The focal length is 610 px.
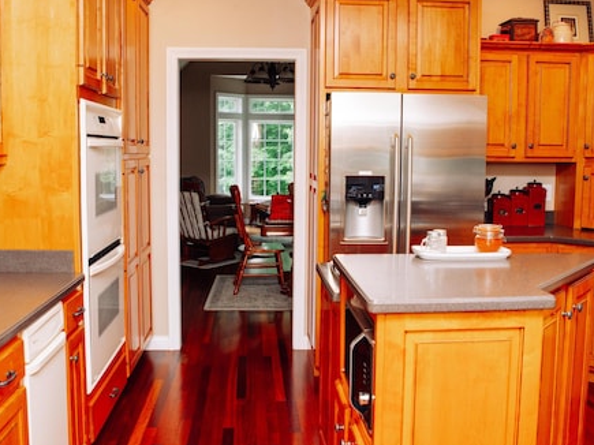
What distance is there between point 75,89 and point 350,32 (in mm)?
1760

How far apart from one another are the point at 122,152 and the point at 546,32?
115 inches

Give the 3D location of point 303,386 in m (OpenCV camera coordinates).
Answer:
(0.04, 1.01, 3.73)

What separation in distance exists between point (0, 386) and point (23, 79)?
1348 millimetres

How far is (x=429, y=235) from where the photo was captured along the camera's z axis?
2.49 m

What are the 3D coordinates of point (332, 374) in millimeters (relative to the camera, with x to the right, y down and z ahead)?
(144, 617, 2470)

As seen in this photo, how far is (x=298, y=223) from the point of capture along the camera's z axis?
435cm

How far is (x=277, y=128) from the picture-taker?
412 inches

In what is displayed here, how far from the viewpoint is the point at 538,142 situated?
412cm

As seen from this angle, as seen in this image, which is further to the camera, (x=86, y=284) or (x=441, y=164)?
(x=441, y=164)

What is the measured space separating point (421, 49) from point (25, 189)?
2.40 m

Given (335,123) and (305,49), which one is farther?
(305,49)

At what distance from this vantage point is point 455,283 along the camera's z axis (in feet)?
6.56

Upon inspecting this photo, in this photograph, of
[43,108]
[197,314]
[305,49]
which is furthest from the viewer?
[197,314]

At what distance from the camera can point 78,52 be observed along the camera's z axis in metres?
2.55

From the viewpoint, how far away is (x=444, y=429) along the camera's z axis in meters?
1.84

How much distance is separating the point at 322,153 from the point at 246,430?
1691mm

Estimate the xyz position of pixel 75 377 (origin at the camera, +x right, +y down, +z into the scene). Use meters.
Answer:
(-0.92, 0.64, 2.51)

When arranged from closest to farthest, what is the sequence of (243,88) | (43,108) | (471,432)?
(471,432) < (43,108) < (243,88)

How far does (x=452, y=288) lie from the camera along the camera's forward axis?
6.27 ft

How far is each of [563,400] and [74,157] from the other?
215 cm

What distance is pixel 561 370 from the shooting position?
2.18 meters

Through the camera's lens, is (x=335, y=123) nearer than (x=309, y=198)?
Yes
